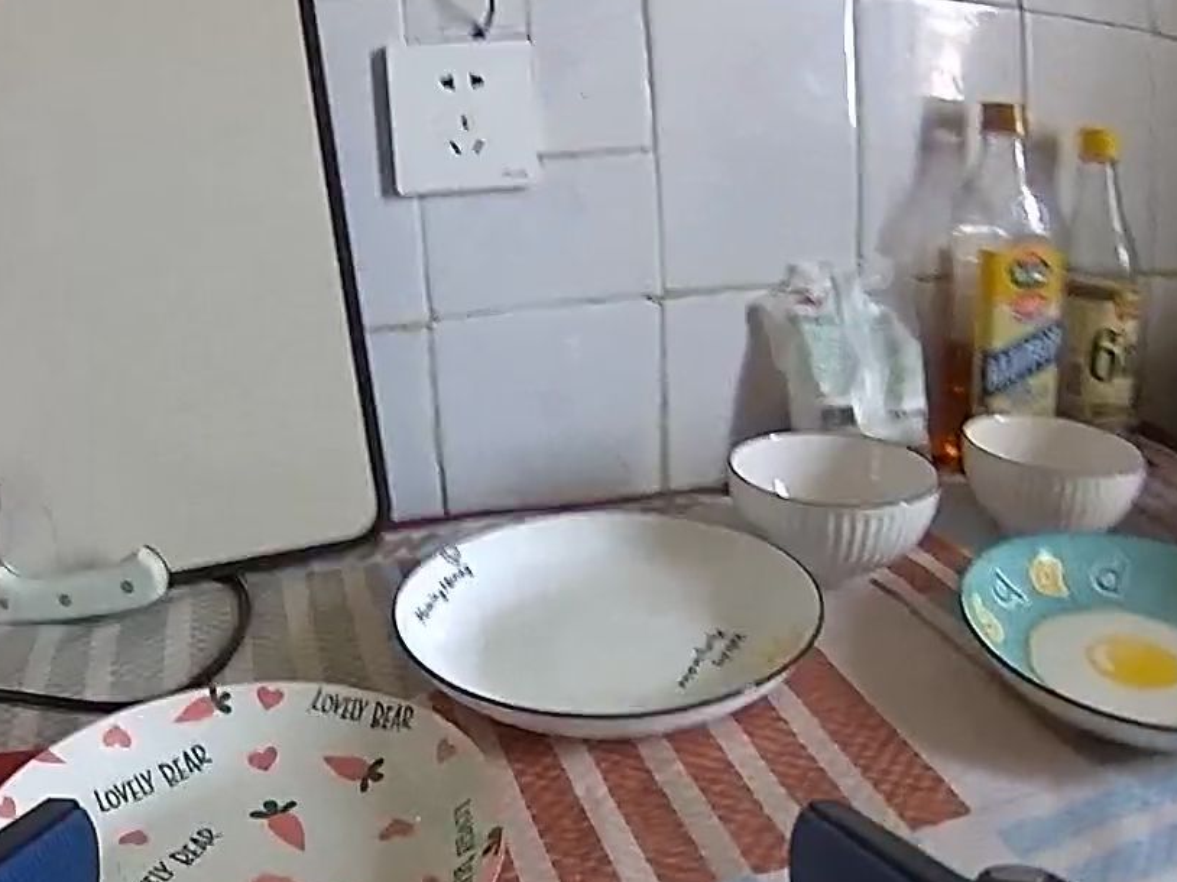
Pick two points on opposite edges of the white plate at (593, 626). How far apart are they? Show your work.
Physical size ≈ 20.0 cm
Opposite edges: (395, 626), (822, 626)
Apparent size = 822 - 395 = 427 px
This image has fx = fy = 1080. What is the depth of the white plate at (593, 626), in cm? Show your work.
Depth = focal length · physical size / apparent size = 1080 · 20.0 / 427 = 50.6 cm
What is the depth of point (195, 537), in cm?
62.3
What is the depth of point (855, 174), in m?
0.660
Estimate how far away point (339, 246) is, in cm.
58.8
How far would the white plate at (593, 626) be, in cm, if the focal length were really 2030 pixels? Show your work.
Depth = focal length · physical size / apparent size = 2030 · 20.0 / 427 = 95.1 cm
